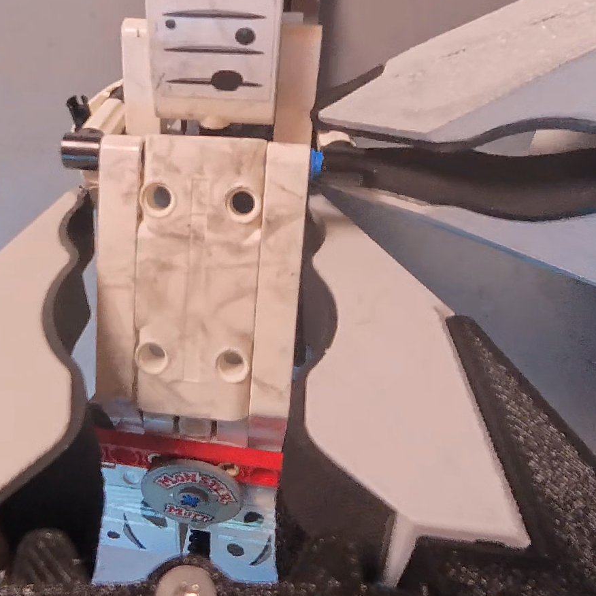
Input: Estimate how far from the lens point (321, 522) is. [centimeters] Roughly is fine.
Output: ~8 cm.
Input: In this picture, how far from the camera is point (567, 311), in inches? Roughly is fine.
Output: ~8 in.
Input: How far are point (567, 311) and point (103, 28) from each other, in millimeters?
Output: ~179 mm.
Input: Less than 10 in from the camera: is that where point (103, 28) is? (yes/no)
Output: Yes.
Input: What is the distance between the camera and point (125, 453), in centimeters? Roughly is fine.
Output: ~12 cm.
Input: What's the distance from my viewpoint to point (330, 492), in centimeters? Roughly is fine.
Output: ~7 cm.
